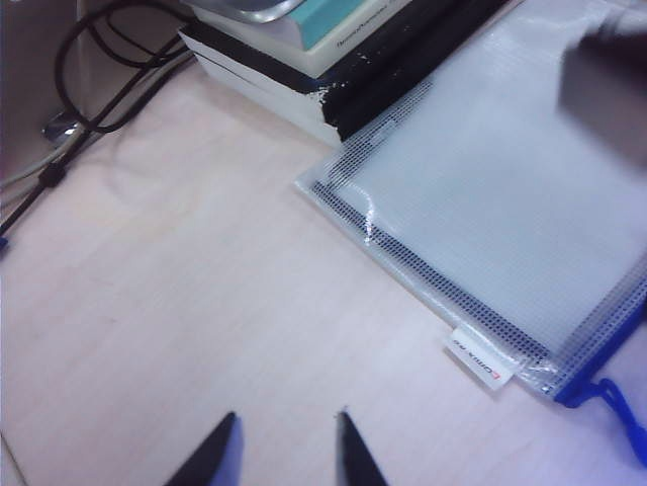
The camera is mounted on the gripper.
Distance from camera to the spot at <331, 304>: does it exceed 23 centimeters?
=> Yes
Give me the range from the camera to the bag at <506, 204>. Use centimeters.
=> Close to 31.7 centimeters.
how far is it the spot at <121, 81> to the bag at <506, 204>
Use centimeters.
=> Straight line: 40.2 centimeters.
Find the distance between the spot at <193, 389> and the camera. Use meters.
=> Close to 0.298 meters.
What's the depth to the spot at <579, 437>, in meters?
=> Close to 0.235 meters.
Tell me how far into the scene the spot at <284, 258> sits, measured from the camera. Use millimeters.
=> Roughly 337 millimeters from the viewpoint.
